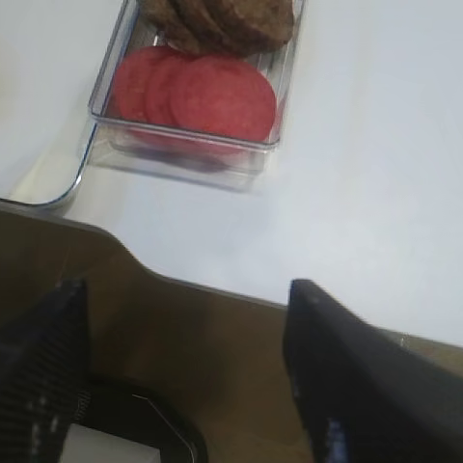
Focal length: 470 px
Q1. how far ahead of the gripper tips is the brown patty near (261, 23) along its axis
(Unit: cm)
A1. Close to 26.8 cm.

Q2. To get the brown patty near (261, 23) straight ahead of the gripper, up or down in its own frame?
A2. Move the gripper up.

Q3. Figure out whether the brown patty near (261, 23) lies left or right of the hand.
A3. Easy: right.

